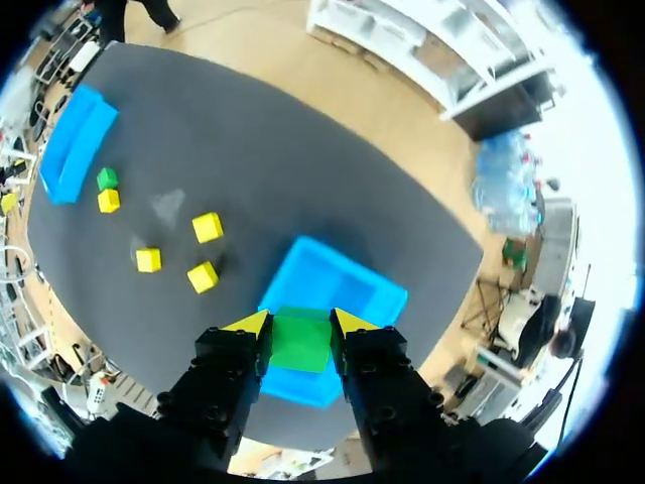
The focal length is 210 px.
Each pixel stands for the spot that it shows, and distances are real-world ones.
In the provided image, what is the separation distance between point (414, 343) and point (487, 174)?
1.337 m

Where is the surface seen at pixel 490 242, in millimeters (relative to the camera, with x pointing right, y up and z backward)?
(1341, -53, -1163)

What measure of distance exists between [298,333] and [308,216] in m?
0.216

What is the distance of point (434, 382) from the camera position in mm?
1143

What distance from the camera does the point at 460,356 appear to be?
115.9cm

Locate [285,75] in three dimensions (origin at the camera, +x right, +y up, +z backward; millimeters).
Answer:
(-136, 903, -948)

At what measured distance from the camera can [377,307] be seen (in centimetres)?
30.6

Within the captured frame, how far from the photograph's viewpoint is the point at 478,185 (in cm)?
107.0

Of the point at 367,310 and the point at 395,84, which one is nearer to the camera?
the point at 367,310

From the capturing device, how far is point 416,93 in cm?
103.5

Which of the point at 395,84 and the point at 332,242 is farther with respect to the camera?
the point at 395,84

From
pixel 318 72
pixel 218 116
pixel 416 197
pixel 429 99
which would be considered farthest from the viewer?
pixel 429 99

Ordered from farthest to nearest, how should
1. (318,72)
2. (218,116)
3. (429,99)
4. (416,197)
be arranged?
1. (429,99)
2. (318,72)
3. (416,197)
4. (218,116)

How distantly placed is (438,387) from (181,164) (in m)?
2.046

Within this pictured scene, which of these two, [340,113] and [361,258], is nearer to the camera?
[361,258]

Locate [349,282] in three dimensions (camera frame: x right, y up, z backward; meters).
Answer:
(0.059, -0.072, -0.314)

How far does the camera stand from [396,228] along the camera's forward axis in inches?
12.67

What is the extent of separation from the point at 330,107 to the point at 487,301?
169.2 centimetres

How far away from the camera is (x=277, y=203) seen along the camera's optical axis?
0.299 meters

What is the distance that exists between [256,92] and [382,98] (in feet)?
3.499

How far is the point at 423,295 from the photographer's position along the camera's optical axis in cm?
33.9

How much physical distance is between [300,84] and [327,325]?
4.045 feet

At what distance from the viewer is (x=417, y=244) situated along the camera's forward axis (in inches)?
12.94
